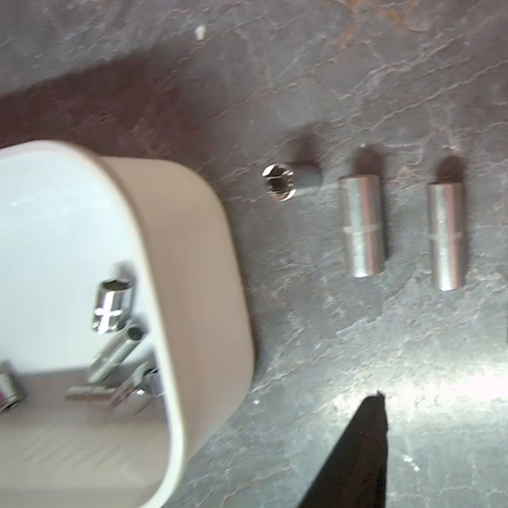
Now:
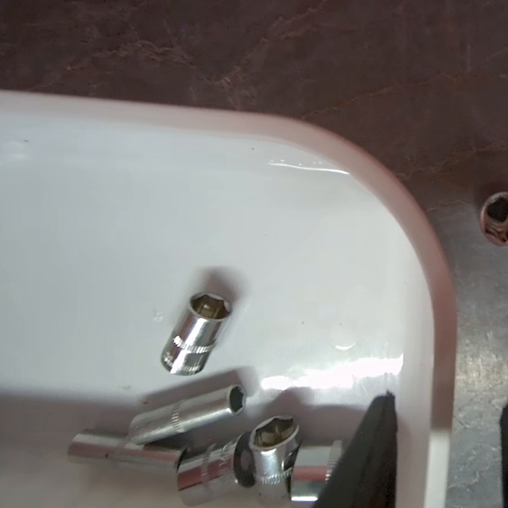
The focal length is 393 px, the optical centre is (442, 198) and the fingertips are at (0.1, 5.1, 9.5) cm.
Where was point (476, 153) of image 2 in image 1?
[287, 142]
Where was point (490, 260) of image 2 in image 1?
[312, 220]
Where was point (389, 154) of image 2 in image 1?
[233, 156]
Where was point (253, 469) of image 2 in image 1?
[152, 383]
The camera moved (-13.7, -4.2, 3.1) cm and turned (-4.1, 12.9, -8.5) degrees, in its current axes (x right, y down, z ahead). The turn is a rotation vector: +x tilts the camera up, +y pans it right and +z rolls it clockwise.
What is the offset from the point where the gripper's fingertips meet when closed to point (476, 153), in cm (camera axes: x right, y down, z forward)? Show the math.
In image 1: (287, 142)
Lens distortion: small
With the camera's turn undone = (287, 142) rotated by (4.1, -12.9, 8.5) degrees = (184, 71)
Shift in x = 184 - 476 = -292 px
Pixels from centre = 184 - 442 = -258 px
Depth = (focal length * move right - pixels from centre * move ahead) / shift = (393 * (-13.7) - (-258) * 3.1) / (-292) = (-5384.1 - (-799.8)) / (-292) = -4584.3 / (-292) = 15.7 cm
Right of the camera = (x - centre x) * depth / focal length = (476 - 442) * 15.7 / 393 = 1.4 cm
Down from the camera = (y - centre y) * depth / focal length = (153 - 198) * 15.7 / 393 = -1.8 cm
Offset = (right, down, depth) - fingertips = (1.4, -1.8, 15.7) - (0.1, 5.1, 9.5) = (1.3, -6.9, 6.2) cm
Between the fingers? no
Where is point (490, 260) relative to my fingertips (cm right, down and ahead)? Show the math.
In image 1: (312, 220)
Lens distortion: small
With the camera's turn undone = (312, 220) rotated by (4.1, -12.9, 8.5) degrees = (204, 164)
Shift in x = 204 - 490 = -286 px
Pixels from centre = 204 - 442 = -238 px
Depth = (focal length * move right - pixels from centre * move ahead) / shift = (393 * (-13.7) - (-238) * 3.1) / (-286) = (-5384.1 - (-737.8)) / (-286) = -4646.3 / (-286) = 16.2 cm
Right of the camera ≈ 2.0 cm
Down from the camera ≈ 2.4 cm
Offset = (right, down, depth) - fingertips = (2.0, 2.4, 16.2) - (0.1, 5.1, 9.5) = (1.9, -2.7, 6.7) cm
Between the fingers? no
